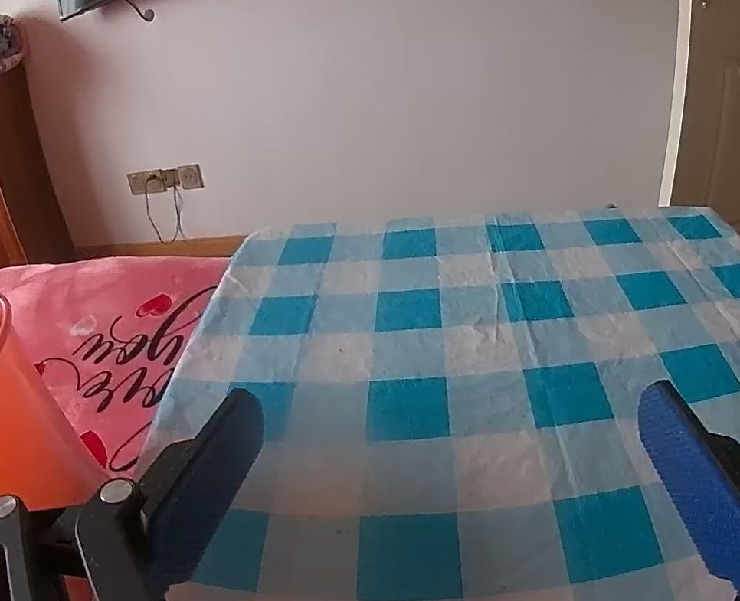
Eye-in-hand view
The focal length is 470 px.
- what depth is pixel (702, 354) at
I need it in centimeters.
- 30.6 cm
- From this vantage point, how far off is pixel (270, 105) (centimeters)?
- 143.1 cm
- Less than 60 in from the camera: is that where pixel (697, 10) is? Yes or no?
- yes
